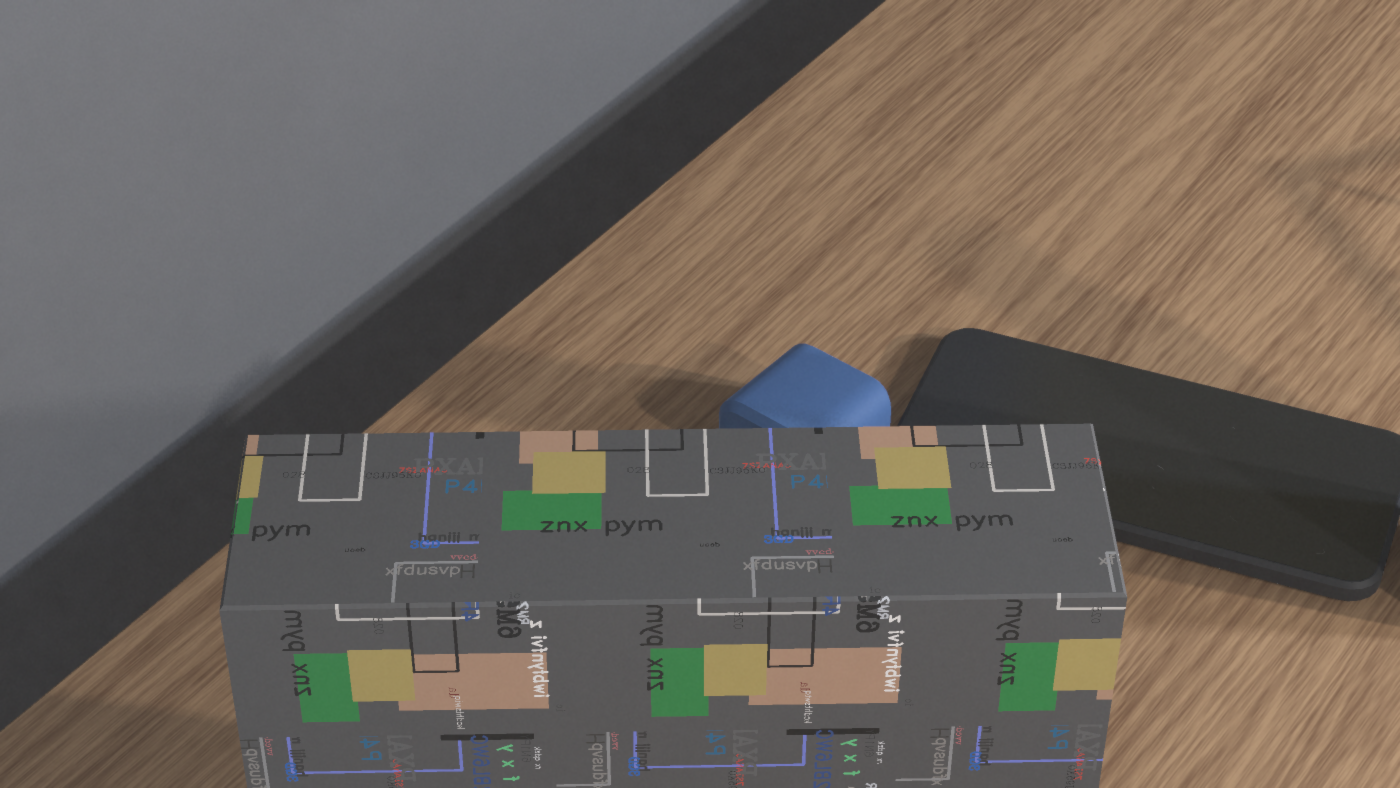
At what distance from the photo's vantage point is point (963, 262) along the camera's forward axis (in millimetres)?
950

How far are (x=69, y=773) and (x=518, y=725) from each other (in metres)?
0.20

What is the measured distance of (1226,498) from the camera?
849 mm

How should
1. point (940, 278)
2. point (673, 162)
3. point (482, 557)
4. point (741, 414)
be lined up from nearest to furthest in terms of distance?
point (482, 557)
point (741, 414)
point (940, 278)
point (673, 162)

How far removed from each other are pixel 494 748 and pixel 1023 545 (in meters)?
0.13

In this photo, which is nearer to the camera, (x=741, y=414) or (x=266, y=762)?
(x=266, y=762)

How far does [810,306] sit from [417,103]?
0.16 m

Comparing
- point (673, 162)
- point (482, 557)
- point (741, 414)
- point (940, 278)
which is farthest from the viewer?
point (673, 162)

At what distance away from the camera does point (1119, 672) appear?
31.70 inches

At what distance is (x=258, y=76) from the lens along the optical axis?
0.88m

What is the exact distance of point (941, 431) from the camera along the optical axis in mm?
648

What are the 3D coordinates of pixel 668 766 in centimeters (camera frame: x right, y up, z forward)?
(-0.7, -8.7, 64.1)

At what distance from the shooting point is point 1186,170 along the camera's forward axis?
3.251 feet

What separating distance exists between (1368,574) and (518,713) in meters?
0.31

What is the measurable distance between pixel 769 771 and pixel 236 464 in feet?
1.20

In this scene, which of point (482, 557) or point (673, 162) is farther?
point (673, 162)

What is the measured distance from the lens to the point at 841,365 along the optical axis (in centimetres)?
86.9

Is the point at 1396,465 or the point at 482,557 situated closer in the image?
the point at 482,557

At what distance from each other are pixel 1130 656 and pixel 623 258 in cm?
24.2

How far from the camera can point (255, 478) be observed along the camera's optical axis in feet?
2.08

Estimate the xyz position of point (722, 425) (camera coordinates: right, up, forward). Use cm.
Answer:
(0.7, -1.0, 86.3)

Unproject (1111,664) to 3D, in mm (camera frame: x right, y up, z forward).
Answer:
(93, -61, 622)

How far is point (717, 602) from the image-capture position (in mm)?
606
